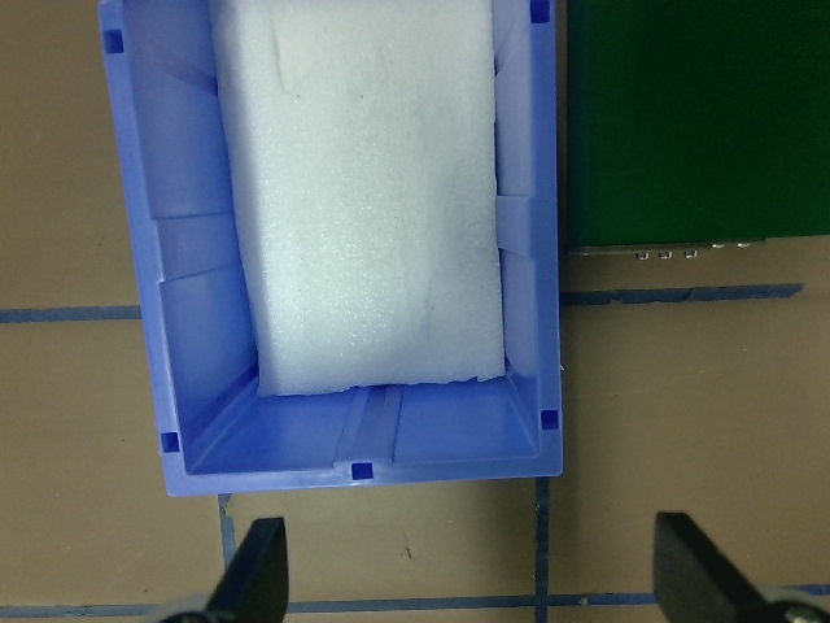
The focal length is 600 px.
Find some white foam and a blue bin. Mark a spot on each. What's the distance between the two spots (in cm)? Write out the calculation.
White foam: pixel (358, 107), depth: about 37.7 cm
Blue bin: pixel (228, 440), depth: about 35.3 cm
Offset in the image plane: about 21.6 cm
Depth offset = 37.7 - 35.3 = 2.4 cm
Straight-line distance = sqrt(offset in the image plane^2 + depth offset^2) = sqrt(21.6^2 + 2.4^2) = 21.7 cm
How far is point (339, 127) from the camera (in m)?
0.380
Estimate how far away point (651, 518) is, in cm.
46.6
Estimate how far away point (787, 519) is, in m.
0.473
